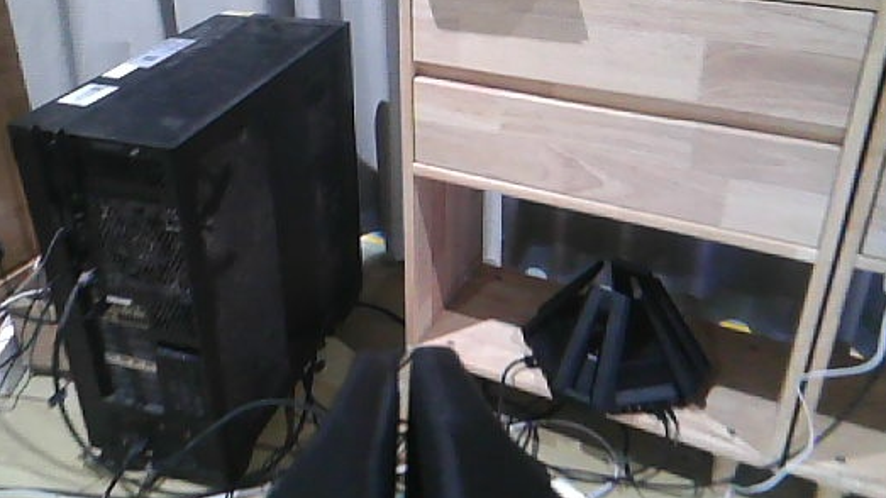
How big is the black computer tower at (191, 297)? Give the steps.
True span ≈ 71.0 cm
Opposite edges: (177, 37), (202, 480)
Span in the image = sqrt((202 - 177)^2 + (480 - 37)^2) = 444 px
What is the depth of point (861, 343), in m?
1.296
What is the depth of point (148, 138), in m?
1.050
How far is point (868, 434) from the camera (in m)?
1.233
